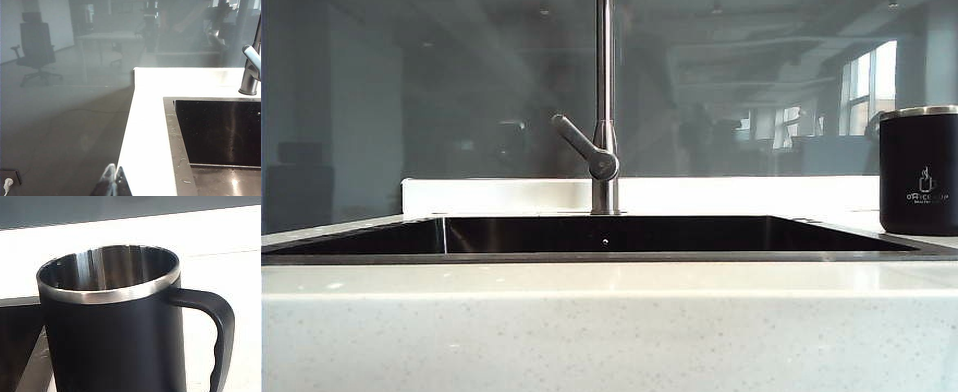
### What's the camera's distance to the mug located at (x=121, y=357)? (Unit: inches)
9.5 inches

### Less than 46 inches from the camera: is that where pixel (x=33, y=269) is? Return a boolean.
true

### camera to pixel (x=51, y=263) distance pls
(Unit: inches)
10.9 inches

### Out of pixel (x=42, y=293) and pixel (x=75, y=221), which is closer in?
pixel (x=42, y=293)

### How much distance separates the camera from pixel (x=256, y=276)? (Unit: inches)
20.8 inches

